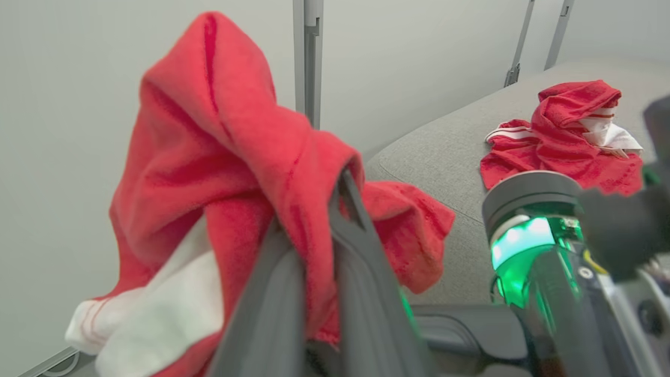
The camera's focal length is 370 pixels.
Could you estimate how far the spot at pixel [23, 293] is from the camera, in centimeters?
~49.9 cm.
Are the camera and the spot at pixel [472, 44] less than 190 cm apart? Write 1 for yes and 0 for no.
1
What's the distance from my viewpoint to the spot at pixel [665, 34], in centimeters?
~103.3 cm.
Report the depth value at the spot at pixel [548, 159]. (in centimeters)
~45.8 cm.
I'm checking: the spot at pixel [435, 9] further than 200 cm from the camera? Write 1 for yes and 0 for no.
0
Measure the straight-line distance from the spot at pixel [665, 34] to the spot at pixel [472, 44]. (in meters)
~0.556 m.
